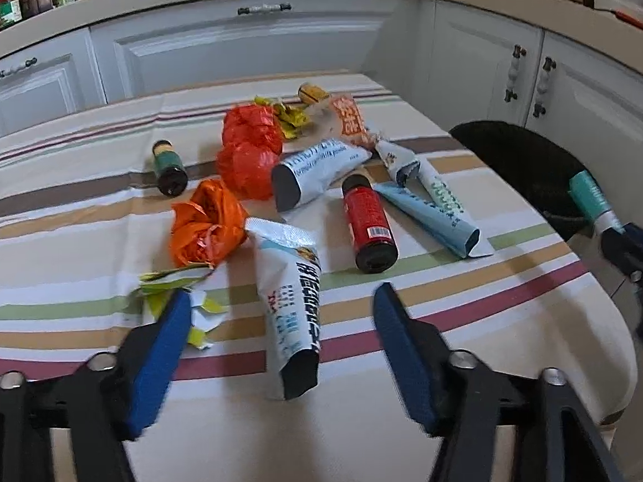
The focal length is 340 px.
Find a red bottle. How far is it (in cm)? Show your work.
Position in the image: (366, 218)
Opposite edges: (349, 227), (387, 219)
Span in the image = sqrt((387 - 349)^2 + (227 - 219)^2) = 39 px
Physical span ≈ 2.2 cm
Depth = focal length * physical span / span in the image = 340 * 2.2 / 39 = 19.2 cm
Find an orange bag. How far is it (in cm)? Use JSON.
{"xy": [207, 224], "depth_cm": 17.8}
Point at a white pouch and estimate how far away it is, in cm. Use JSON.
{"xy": [292, 307], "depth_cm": 12.7}
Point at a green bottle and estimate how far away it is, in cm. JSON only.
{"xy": [169, 168], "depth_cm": 23.5}
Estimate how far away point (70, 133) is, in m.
0.37
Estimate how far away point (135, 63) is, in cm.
66.5
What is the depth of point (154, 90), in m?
0.72
